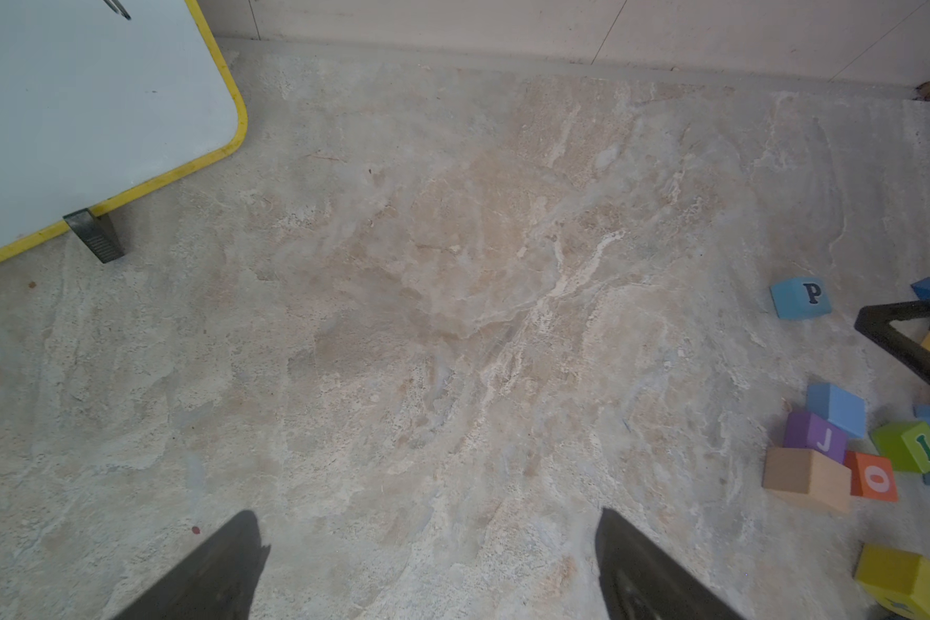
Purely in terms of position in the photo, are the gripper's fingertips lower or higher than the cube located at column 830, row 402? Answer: lower
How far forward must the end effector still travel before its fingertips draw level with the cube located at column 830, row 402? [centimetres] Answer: 14.1 centimetres
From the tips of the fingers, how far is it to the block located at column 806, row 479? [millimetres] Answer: 282 millimetres
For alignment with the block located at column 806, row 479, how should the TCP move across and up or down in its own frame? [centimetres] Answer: 24.5 centimetres right; 10.0 centimetres down
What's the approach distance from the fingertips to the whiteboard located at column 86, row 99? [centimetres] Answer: 15.6 centimetres
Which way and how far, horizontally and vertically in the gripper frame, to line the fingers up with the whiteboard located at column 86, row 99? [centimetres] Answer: 18.3 centimetres left; 10.3 centimetres up
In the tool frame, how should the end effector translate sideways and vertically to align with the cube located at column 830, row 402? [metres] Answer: 0.292 metres right; 0.077 metres down
